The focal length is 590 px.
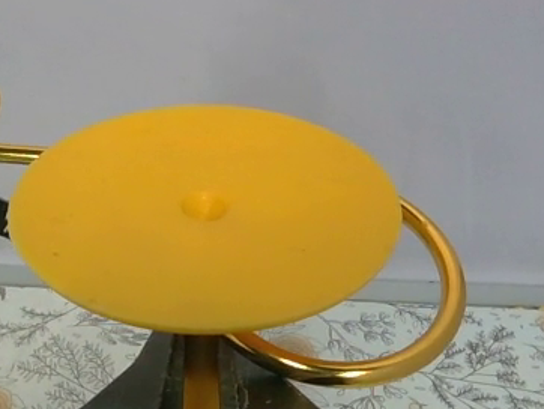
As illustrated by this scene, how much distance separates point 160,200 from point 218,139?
0.94 inches

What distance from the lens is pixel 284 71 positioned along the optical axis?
373 millimetres

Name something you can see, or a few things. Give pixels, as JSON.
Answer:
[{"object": "orange wine glass", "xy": [203, 217]}]

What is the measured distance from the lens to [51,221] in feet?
0.324

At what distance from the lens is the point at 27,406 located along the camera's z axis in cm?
37.5

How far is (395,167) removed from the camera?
0.423m

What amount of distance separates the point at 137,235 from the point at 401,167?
34.4cm

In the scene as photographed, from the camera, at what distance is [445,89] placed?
1.258 ft

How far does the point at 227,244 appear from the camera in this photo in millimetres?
100

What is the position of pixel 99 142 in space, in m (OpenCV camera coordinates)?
(-0.036, -0.013, 0.120)

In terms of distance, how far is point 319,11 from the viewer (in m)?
0.348

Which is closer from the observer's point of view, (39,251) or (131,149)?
(39,251)

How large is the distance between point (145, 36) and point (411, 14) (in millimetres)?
154

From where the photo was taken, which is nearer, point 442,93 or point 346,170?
point 346,170

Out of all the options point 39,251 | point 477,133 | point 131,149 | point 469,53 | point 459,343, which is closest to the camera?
point 39,251

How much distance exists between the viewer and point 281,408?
8.5 centimetres

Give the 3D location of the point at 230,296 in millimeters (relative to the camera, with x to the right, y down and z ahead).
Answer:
(-7, 14, 91)

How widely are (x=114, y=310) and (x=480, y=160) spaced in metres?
0.374
